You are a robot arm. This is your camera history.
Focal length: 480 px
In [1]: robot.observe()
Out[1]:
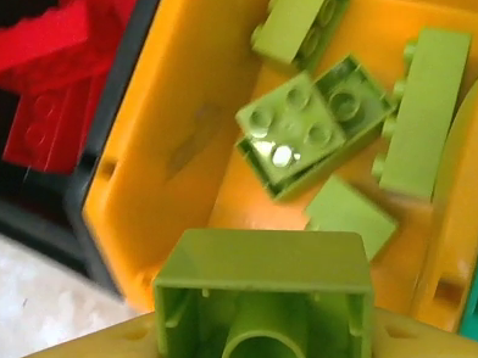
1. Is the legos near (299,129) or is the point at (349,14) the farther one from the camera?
point at (349,14)
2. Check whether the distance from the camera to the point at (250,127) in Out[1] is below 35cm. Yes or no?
yes
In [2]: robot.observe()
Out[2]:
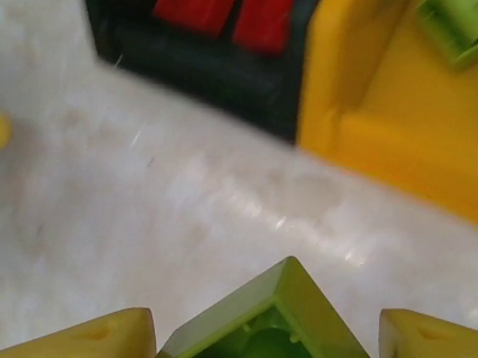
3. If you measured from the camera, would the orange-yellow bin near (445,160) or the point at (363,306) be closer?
orange-yellow bin near (445,160)
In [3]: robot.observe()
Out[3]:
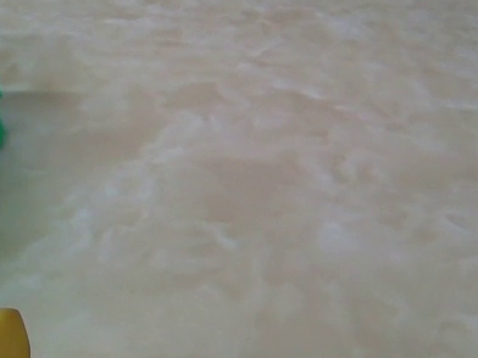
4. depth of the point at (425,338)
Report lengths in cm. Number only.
19
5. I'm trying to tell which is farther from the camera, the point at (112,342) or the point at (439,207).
point at (439,207)
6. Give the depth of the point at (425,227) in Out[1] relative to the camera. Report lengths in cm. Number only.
20
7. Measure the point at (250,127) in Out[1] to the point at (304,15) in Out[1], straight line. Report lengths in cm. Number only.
6
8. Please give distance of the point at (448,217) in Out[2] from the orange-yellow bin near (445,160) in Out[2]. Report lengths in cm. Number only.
5
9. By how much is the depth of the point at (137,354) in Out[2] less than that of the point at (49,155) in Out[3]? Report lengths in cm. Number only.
16
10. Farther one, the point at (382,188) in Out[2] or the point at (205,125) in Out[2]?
point at (205,125) in Out[2]
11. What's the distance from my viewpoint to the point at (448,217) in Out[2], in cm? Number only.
21
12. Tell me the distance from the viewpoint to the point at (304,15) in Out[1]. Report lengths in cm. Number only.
20
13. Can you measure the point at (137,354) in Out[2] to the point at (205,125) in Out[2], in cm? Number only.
18
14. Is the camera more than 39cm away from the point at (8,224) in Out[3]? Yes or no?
no
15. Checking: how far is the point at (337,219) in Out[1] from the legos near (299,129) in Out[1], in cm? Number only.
4
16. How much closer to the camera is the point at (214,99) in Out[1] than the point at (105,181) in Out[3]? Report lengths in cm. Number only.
3
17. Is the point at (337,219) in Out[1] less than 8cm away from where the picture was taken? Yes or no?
no
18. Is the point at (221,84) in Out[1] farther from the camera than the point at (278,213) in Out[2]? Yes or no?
no
